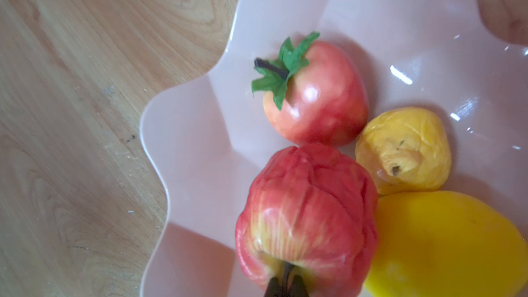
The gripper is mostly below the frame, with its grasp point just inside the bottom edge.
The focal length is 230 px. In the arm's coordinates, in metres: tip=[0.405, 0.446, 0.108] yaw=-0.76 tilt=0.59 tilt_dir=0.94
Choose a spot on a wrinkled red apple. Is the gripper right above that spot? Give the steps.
Wrinkled red apple: pixel (305, 225)
Spot straight below the gripper: (287, 289)
Error right in the image ≈ 0.008 m
Error up in the image ≈ 0.027 m
Image right, in the arm's axes = (cos(yaw), sin(yaw)) = (cos(-0.76), sin(-0.76)) = (0.725, -0.689)
Image up, in the arm's axes = (-sin(yaw), cos(yaw)) = (0.689, 0.725)
Move = error right × image right + error up × image up = 0.008 × (0.725, -0.689) + 0.027 × (0.689, 0.725) = (0.024, 0.014) m
Target = tip + move = (0.405, 0.446) + (0.024, 0.014) = (0.429, 0.460) m
Length of the move = √(0.024² + 0.014²) = 0.028 m
Lined up (within 0.02 m)? 0.028 ≥ 0.02, so no
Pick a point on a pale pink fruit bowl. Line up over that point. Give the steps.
Pale pink fruit bowl: pixel (186, 146)
Spot straight below the gripper: (287, 289)
Error right in the image ≈ -0.068 m
Error up in the image ≈ 0.065 m
Image right, in the arm's axes = (cos(yaw), sin(yaw)) = (cos(-0.76), sin(-0.76)) = (0.725, -0.689)
Image up, in the arm's axes = (-sin(yaw), cos(yaw)) = (0.689, 0.725)
Move = error right × image right + error up × image up = -0.068 × (0.725, -0.689) + 0.065 × (0.689, 0.725) = (-0.005, 0.094) m
Target = tip + move = (0.405, 0.446) + (-0.005, 0.094) = (0.400, 0.540) m
Length of the move = √((-0.005)² + 0.094²) = 0.094 m
Already lined up (within 0.02 m)? 0.094 ≥ 0.02, so no
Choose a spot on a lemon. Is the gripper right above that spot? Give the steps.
Lemon: pixel (448, 257)
Spot straight below the gripper: (287, 289)
Error right in the image ≈ 0.076 m
Error up in the image ≈ 0.009 m
Image right, in the arm's axes = (cos(yaw), sin(yaw)) = (cos(-0.76), sin(-0.76)) = (0.725, -0.689)
Image up, in the arm's axes = (-sin(yaw), cos(yaw)) = (0.689, 0.725)
Move = error right × image right + error up × image up = 0.076 × (0.725, -0.689) + 0.009 × (0.689, 0.725) = (0.061, -0.046) m
Target = tip + move = (0.405, 0.446) + (0.061, -0.046) = (0.466, 0.400) m
Length of the move = √(0.061² + (-0.046)²) = 0.076 m
Lined up (within 0.02 m)? 0.076 ≥ 0.02, so no
